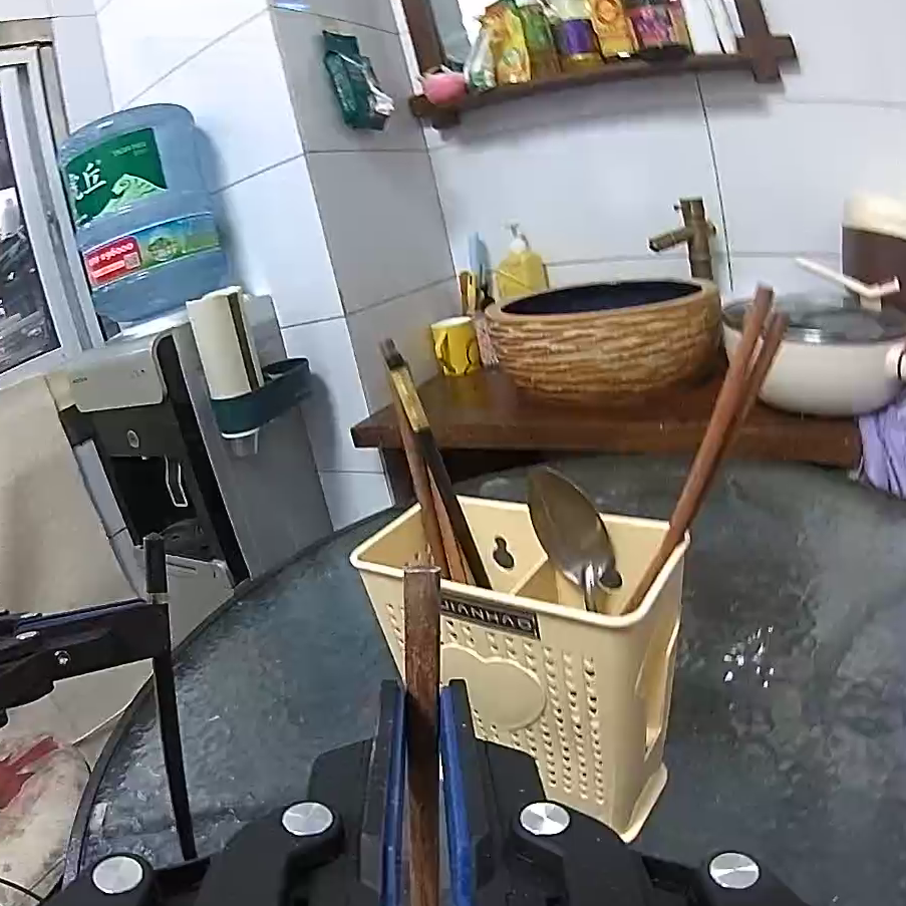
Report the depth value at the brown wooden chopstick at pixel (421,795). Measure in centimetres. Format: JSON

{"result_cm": 11.6}

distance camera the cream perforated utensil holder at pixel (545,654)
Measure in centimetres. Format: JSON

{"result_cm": 24.2}

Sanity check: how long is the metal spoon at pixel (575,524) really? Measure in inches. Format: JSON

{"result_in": 2.6}

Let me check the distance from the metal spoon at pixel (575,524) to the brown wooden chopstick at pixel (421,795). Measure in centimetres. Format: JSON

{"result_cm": 18.7}

